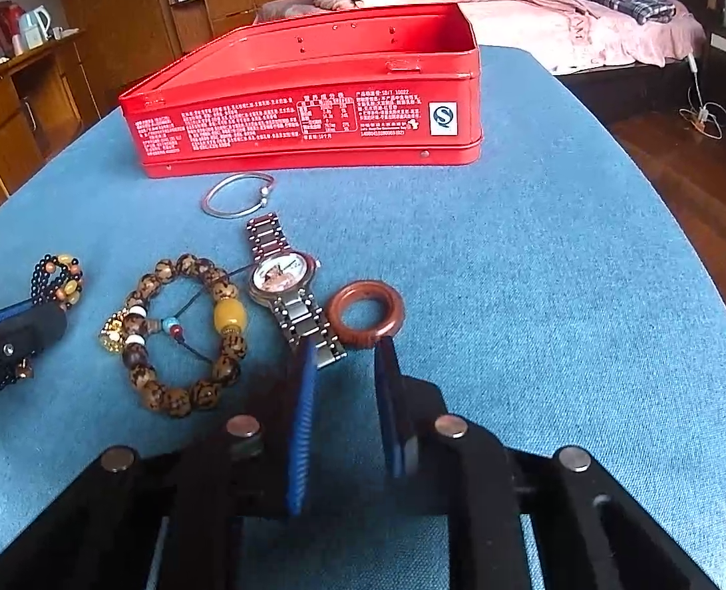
what's the real distance pixel <88, 359> to the watch @ <279, 273>
A rough figure will do. Answer: about 10 cm
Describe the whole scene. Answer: A two-fingered gripper is over a table with a blue cloth, facing a metal watch, a beaded bracelet, a thin silver-coloured bangle and a reddish-brown ring. An open red box with white printing stands behind them, and part of another dark gripper is at the left edge. In the background are a bed with pink bedding, wooden furniture and a wooden floor.
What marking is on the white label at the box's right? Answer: A black letter S inside a rounded mark
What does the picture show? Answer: A gripper reaches over a blue cloth-covered table holding a watch, bracelets, a reddish-brown ring and an open red box.
Pixel <621, 171> is how far from the camera? A rough figure will do. Answer: about 21 cm
